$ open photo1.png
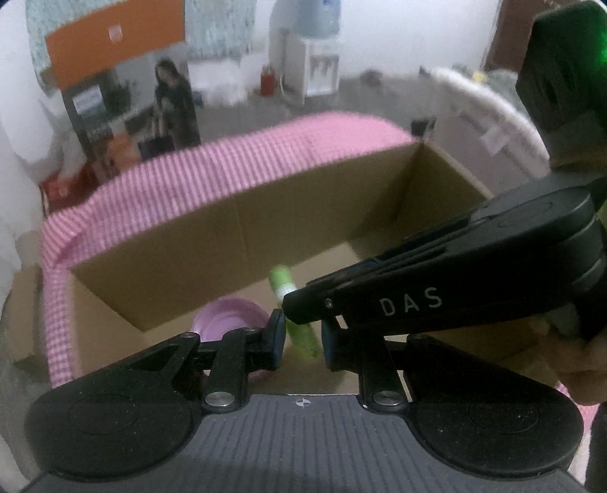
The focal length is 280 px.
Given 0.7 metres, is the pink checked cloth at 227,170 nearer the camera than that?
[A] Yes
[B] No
[A]

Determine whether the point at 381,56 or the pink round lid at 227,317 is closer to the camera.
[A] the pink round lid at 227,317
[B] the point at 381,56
[A]

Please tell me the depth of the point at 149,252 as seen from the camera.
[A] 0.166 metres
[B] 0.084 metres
[A]

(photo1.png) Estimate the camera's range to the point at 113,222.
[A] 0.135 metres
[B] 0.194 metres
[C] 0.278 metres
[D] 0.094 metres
[C]

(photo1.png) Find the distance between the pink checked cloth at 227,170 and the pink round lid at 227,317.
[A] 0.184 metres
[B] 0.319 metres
[A]

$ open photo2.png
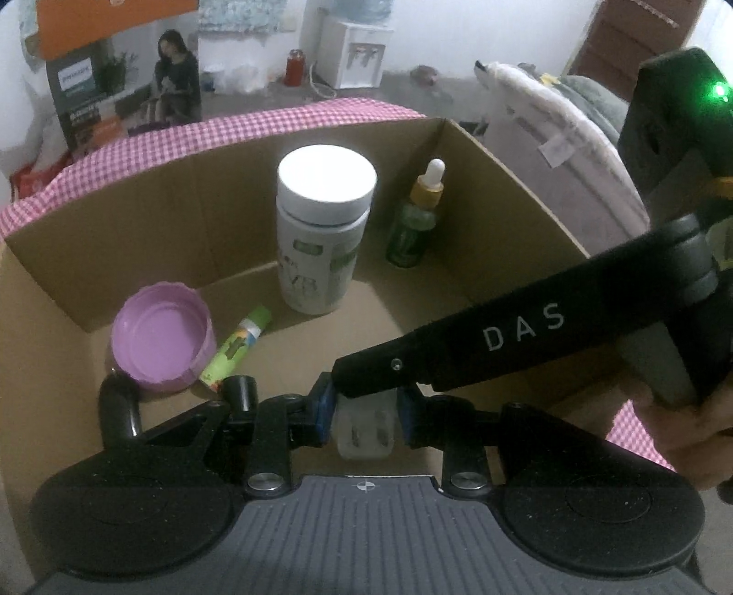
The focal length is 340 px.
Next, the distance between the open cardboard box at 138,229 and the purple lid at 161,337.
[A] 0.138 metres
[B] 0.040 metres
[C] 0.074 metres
[C]

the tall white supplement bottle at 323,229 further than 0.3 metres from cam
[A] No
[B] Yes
[A]

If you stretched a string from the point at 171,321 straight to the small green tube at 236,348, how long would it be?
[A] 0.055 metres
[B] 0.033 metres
[A]

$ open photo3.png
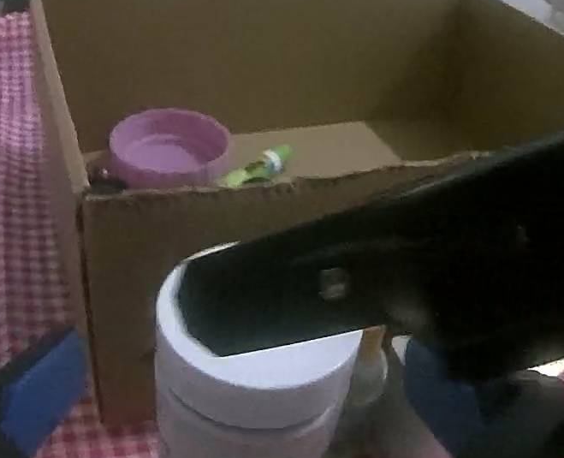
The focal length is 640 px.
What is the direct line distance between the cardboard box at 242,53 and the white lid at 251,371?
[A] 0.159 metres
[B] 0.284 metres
[B]

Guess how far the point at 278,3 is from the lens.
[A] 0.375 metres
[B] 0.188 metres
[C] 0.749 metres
[A]

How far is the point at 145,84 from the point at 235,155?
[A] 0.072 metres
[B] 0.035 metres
[A]

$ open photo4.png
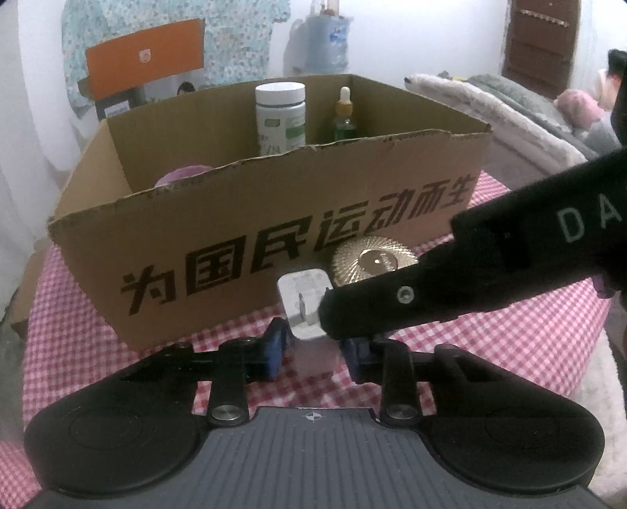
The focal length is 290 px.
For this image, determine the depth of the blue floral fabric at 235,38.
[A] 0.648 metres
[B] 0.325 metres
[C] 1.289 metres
[C]

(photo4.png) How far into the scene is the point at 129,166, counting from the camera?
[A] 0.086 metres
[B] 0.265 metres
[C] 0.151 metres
[B]

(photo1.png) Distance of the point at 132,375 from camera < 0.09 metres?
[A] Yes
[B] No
[A]

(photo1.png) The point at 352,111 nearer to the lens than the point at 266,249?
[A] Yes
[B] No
[B]

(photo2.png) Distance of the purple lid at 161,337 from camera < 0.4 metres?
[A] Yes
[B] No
[A]

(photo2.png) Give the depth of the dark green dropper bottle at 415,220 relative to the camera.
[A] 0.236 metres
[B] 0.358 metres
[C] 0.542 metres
[A]

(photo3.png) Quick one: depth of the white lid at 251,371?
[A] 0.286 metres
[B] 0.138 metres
[B]

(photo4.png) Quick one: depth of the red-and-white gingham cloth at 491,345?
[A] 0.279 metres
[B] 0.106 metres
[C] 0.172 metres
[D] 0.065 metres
[C]

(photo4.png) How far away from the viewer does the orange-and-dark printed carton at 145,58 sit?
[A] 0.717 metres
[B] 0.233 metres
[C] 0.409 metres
[A]

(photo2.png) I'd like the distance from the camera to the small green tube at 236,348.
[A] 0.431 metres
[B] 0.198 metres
[B]

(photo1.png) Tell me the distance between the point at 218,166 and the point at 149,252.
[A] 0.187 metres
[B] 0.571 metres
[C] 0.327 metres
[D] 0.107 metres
[A]

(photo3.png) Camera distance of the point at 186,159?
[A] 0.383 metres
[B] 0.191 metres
[A]

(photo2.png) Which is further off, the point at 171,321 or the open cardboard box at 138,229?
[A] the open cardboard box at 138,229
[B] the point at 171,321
[B]

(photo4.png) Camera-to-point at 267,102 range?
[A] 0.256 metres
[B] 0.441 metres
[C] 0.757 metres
[A]

